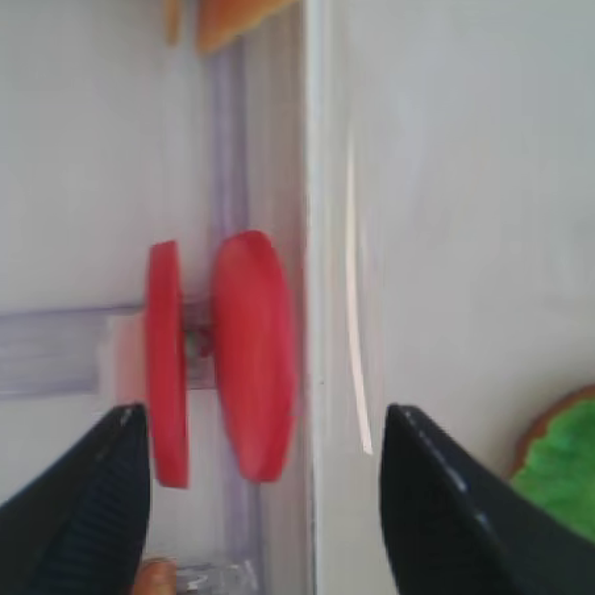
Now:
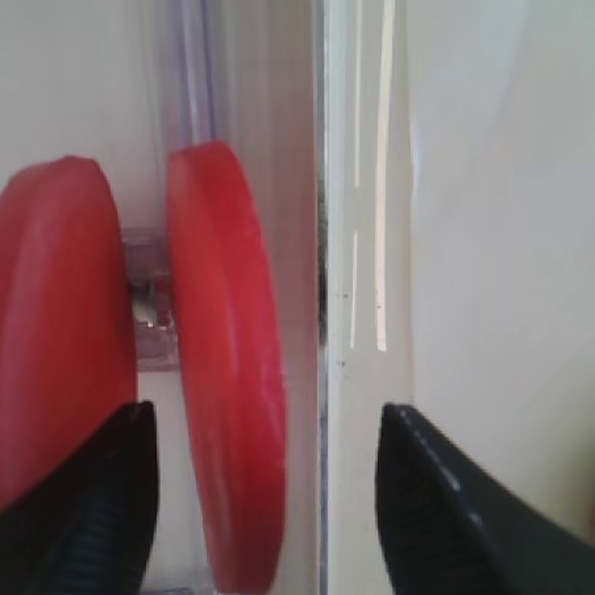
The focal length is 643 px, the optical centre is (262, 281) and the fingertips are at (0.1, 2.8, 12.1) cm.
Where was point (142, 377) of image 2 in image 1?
[189, 393]
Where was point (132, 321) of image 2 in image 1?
[184, 356]
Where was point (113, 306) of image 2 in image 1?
[177, 344]
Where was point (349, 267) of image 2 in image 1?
[326, 317]
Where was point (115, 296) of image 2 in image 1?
[177, 338]
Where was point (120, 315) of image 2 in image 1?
[179, 351]
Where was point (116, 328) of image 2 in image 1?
[177, 360]
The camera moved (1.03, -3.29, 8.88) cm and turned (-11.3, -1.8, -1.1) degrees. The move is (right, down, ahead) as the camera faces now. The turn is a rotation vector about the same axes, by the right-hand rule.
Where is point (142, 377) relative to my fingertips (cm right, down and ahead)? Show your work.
In image 1: (189, 393)
Lens distortion: small
Without the rotation = (189, 393) rotated by (11.3, 1.8, 1.1) degrees = (209, 264)
Shift in y = 264 - 377 = -113 px
Pixels from centre = 264 - 281 = -17 px
Depth = (focal length * move down - pixels from centre * move ahead) / shift = (643 * (-3.29) - (-17) * 8.88) / (-113) = (-2115.47 - (-150.96)) / (-113) = -1964.51 / (-113) = 17.4 cm
Right of the camera = (x - centre x) * depth / focal length = (142 - 262) * 17.4 / 643 = -3.2 cm
Down from the camera = (y - centre y) * depth / focal length = (377 - 281) * 17.4 / 643 = 2.6 cm
From the fingertips = (right, down, depth) - fingertips = (-3.2, 2.6, 17.4) - (0.1, 2.8, 12.1) = (-3.3, -0.2, 5.3) cm
If I closed now, would that point be between the fingertips? no
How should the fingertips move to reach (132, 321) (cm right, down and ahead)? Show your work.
In image 1: (184, 356)
Lens distortion: small
Without the rotation = (184, 356) rotated by (11.3, 1.8, 1.1) degrees = (205, 227)
Shift in y = 227 - 321 = -94 px
Pixels from centre = 227 - 281 = -54 px
Depth = (focal length * move down - pixels from centre * move ahead) / shift = (643 * (-3.29) - (-54) * 8.88) / (-94) = (-2115.47 - (-479.52)) / (-94) = -1635.95 / (-94) = 17.4 cm
Right of the camera = (x - centre x) * depth / focal length = (132 - 262) * 17.4 / 643 = -3.5 cm
Down from the camera = (y - centre y) * depth / focal length = (321 - 281) * 17.4 / 643 = 1.1 cm
From the fingertips = (right, down, depth) - fingertips = (-3.5, 1.1, 17.4) - (0.1, 2.8, 12.1) = (-3.6, -1.7, 5.3) cm
If I closed now, would that point be between the fingertips? no
